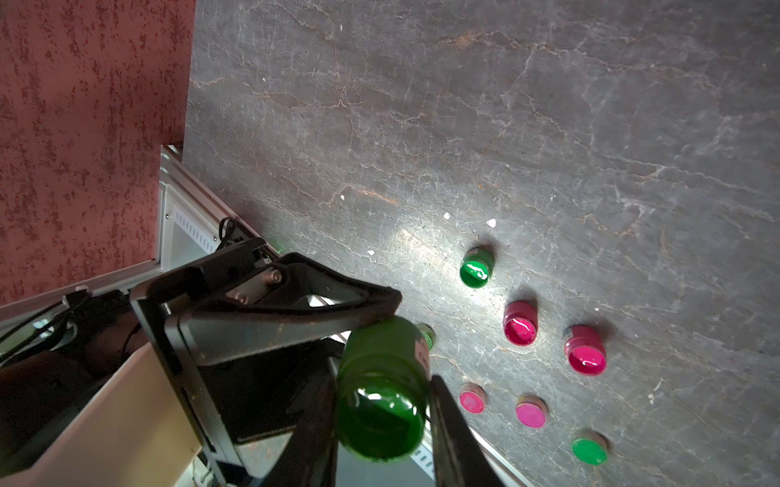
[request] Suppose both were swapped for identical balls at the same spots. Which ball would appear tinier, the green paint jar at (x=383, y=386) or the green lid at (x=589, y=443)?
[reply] the green lid
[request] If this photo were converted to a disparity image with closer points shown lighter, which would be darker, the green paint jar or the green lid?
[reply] the green lid
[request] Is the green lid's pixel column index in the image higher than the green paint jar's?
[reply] yes
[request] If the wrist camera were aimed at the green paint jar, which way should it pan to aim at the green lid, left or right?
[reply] right
